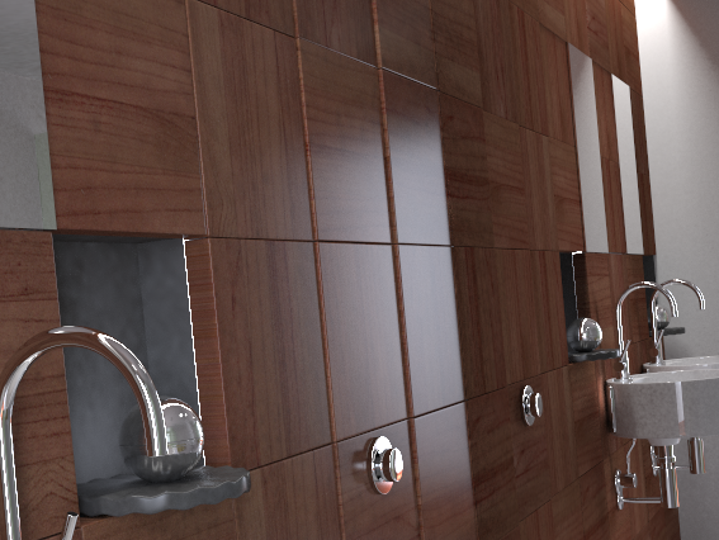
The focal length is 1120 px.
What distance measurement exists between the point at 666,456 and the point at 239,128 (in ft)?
3.58

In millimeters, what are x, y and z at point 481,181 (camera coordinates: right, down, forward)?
(243, -176, 2294)

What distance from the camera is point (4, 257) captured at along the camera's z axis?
1.11 meters

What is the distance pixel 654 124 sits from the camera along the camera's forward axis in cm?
216

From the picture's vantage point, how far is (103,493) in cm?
125

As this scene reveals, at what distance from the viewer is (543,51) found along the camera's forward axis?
224 cm

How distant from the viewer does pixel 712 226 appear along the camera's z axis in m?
2.12

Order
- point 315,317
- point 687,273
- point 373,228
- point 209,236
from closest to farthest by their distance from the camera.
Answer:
point 209,236
point 315,317
point 373,228
point 687,273

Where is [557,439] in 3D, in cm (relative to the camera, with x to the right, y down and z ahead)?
(39, 34, 223)

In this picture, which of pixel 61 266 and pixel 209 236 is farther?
pixel 209 236

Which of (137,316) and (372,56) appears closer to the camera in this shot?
(137,316)

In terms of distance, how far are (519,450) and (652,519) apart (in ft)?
0.93

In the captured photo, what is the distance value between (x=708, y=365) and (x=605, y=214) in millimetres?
342

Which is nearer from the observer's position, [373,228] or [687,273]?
[373,228]

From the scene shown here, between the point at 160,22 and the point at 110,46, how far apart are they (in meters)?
0.12

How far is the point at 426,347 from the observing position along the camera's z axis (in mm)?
2134

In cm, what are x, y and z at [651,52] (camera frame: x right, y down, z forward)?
(54, -40, 216)

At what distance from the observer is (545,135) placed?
224 cm

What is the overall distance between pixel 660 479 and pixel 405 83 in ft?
2.94

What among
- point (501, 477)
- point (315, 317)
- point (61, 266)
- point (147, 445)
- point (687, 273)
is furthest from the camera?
point (501, 477)

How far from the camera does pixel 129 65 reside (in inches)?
53.4

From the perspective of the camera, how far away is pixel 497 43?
2.28 m

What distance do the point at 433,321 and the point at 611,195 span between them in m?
0.42
